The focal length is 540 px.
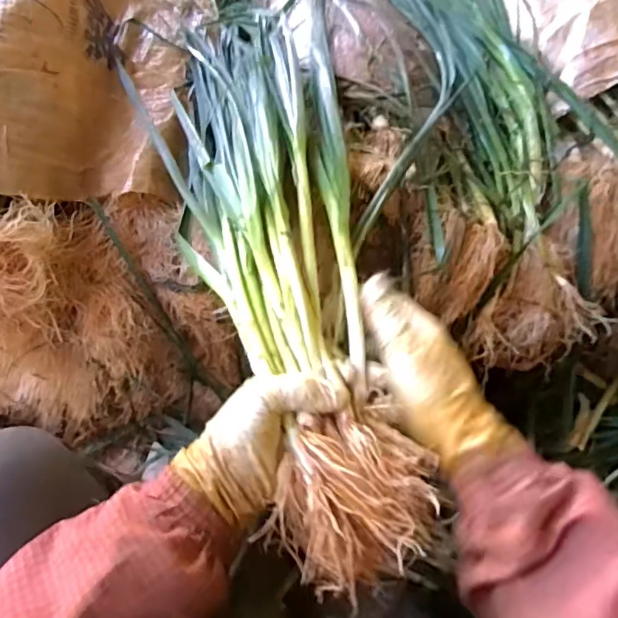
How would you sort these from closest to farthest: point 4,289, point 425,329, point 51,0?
1. point 425,329
2. point 4,289
3. point 51,0

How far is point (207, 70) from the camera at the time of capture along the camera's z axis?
0.69m

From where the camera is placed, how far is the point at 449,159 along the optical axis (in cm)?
60.0

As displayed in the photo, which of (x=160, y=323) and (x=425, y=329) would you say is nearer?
(x=425, y=329)

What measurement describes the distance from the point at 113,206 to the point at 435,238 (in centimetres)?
35.8

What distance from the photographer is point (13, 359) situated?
1.923ft

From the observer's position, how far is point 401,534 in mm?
351

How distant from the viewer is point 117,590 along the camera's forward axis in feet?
1.04

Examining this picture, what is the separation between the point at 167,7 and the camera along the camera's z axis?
2.560ft

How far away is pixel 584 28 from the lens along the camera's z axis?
1.907ft

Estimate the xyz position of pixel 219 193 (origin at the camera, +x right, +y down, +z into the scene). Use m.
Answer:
(-0.091, -0.117, 0.518)

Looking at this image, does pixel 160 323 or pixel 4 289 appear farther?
pixel 160 323

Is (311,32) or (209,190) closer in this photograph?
(209,190)

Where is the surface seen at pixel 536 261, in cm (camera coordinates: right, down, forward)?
(23.2, -5.5, 59.3)

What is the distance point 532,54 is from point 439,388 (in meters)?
0.45

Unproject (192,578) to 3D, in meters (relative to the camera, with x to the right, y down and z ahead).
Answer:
(-0.072, 0.156, 0.340)

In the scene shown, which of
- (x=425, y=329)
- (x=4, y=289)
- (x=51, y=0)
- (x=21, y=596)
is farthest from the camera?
(x=51, y=0)

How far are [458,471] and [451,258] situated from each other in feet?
0.78

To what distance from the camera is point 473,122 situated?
0.62 metres

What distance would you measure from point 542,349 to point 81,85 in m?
0.62

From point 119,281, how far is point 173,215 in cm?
9.9

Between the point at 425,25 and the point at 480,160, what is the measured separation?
207 millimetres

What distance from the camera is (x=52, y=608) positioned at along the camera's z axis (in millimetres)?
314
